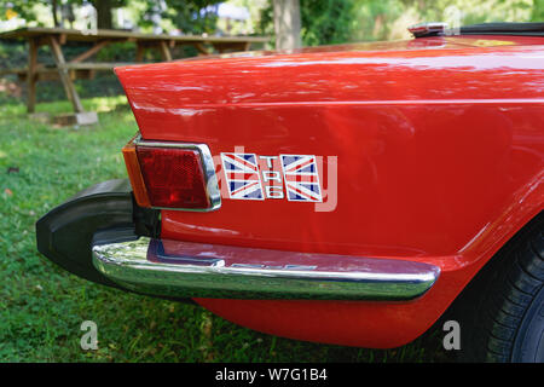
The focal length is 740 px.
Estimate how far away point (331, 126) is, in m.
1.180
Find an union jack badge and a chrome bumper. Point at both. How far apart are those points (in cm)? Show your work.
Union jack badge: at (301, 178), depth ≈ 119.4 cm
Chrome bumper: at (255, 271), depth ≈ 120.4 cm
Offset in the image plane ≈ 16.9 cm
Depth offset = 120.4 - 119.4 = 1.0 cm
Distance = √(offset in the image plane² + depth offset²) = √(16.9² + 1.0²) = 16.9 cm
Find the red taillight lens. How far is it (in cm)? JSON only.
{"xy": [173, 177], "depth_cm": 123.1}
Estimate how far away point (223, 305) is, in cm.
132.7
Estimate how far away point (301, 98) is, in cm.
118.5
